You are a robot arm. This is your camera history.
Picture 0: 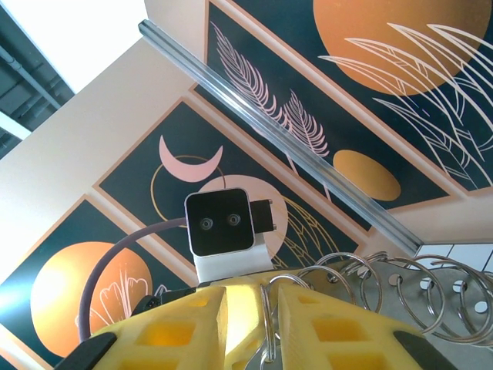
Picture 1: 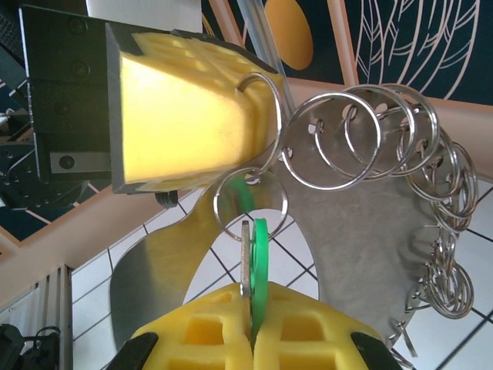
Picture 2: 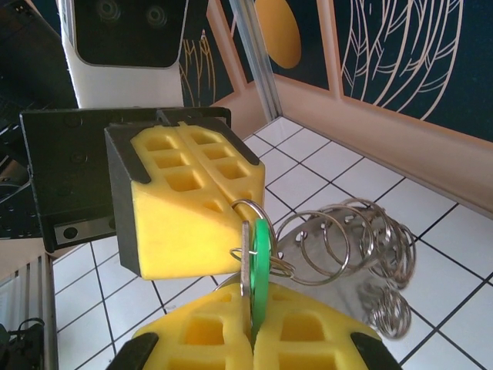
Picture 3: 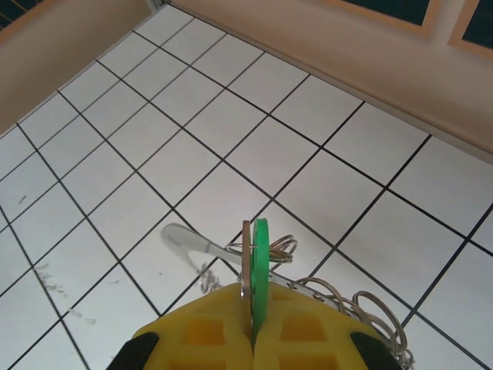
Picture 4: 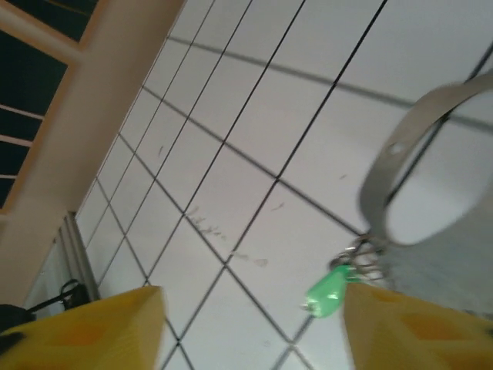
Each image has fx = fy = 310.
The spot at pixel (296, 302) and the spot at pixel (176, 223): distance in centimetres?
19.2cm.
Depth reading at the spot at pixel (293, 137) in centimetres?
29.1cm.
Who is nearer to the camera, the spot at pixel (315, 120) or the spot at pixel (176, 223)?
The spot at pixel (315, 120).
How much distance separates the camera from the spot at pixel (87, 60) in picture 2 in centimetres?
12.2cm.
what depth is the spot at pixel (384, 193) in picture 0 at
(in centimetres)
73.8cm.
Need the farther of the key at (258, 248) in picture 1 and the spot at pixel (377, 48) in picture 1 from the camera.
The spot at pixel (377, 48) in picture 1.
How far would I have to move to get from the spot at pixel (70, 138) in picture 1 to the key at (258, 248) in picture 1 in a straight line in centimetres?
10.3cm.
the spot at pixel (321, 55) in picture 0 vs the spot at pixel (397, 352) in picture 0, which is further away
The spot at pixel (321, 55) in picture 0.
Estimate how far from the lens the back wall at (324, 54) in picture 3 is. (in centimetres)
46.8cm.
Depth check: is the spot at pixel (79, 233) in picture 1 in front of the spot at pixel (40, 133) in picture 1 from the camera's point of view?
No.
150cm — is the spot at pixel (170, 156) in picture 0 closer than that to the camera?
Yes.
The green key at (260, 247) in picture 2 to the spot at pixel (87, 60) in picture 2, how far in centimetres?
10.9cm.
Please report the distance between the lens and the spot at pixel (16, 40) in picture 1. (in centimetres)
16.2cm.
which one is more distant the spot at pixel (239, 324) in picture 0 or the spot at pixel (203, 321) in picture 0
The spot at pixel (239, 324) in picture 0.
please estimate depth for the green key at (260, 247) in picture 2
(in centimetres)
6.6cm.
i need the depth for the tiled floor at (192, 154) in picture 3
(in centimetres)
46.4cm.
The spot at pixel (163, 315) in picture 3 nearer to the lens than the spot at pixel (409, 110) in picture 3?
Yes.
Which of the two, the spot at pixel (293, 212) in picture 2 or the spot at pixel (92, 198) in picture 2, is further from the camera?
The spot at pixel (293, 212) in picture 2.
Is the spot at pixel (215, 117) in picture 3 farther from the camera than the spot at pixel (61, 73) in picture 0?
No.
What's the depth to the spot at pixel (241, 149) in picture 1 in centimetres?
7.3cm.
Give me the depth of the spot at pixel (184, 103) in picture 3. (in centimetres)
51.7cm.
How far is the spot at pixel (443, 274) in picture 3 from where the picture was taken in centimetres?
32.0cm.
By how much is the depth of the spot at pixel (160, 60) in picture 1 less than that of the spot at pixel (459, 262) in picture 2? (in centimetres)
35.5cm.
